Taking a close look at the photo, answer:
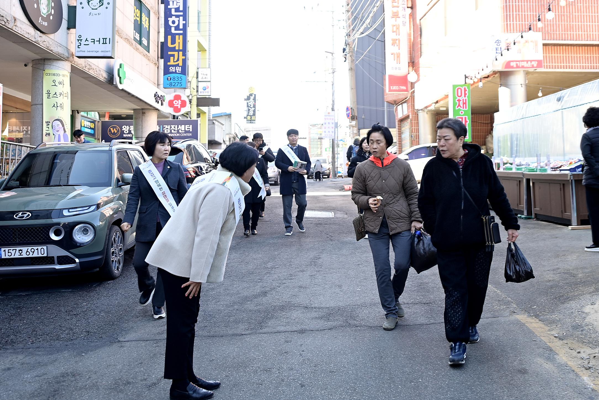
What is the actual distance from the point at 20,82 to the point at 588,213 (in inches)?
644

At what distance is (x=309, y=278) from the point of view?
710cm

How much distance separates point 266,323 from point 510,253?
7.34 feet

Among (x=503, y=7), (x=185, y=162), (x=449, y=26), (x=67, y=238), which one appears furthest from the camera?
(x=449, y=26)

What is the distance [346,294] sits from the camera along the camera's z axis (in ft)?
20.3

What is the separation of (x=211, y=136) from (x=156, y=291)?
42.4 m

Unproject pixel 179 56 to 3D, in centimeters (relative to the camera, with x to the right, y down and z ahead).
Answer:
(-527, -626, 2422)

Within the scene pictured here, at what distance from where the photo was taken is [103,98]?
21127mm

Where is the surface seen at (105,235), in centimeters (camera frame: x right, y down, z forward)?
(-239, 44, 680)

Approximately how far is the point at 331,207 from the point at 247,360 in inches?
485

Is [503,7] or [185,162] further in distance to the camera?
[503,7]

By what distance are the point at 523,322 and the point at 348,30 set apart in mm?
40084

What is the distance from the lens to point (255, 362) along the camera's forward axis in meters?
4.13

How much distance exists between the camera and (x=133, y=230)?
8.10 meters

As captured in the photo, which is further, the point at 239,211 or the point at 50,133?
the point at 50,133

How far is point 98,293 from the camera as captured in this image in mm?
6485

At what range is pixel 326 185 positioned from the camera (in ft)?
101

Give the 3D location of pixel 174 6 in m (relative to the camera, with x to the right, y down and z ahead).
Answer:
(-5.39, -8.33, 23.85)

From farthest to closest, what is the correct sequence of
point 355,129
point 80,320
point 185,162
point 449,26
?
point 355,129, point 449,26, point 185,162, point 80,320

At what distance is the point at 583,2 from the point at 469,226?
63.1ft

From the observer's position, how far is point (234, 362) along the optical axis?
415 cm

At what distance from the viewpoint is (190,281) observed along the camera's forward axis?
10.9 ft
